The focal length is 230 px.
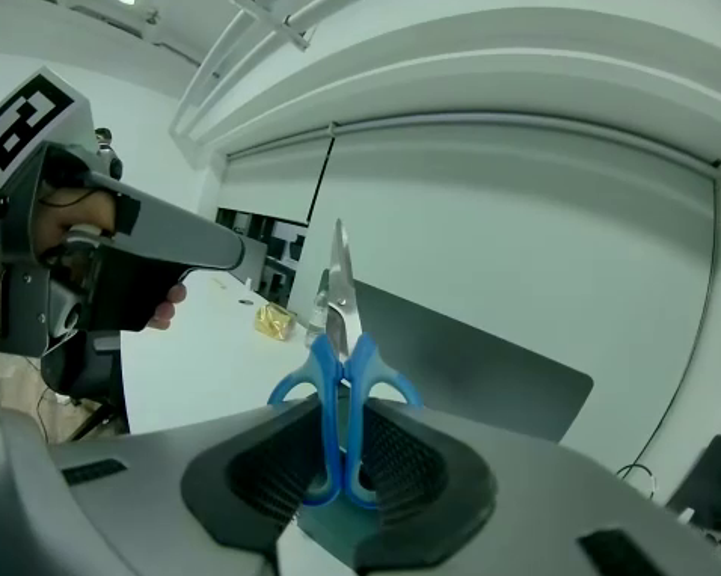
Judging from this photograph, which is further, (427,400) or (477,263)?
(477,263)

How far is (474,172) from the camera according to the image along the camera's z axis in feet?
2.531

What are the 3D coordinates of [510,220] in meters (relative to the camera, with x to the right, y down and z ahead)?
(0.519, -0.232, 0.693)

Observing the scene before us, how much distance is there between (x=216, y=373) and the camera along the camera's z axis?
0.444 m

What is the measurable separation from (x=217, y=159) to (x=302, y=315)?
2.230 meters

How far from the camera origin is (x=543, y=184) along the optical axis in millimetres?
625

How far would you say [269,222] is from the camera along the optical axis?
1.905 meters

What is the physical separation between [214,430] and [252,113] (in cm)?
224.0

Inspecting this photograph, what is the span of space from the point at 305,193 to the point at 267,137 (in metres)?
0.805

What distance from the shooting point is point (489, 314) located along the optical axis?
2.369ft

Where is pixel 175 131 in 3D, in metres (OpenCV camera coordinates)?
(-2.277, -1.965, 1.997)

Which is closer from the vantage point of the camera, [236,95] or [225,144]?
[236,95]

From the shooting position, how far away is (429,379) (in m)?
0.562

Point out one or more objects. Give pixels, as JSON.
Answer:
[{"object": "scissors", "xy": [340, 362]}]

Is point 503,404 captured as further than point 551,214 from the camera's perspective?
No

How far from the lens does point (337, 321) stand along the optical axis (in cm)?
12.0

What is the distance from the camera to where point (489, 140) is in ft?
2.411

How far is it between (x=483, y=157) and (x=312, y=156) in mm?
1026
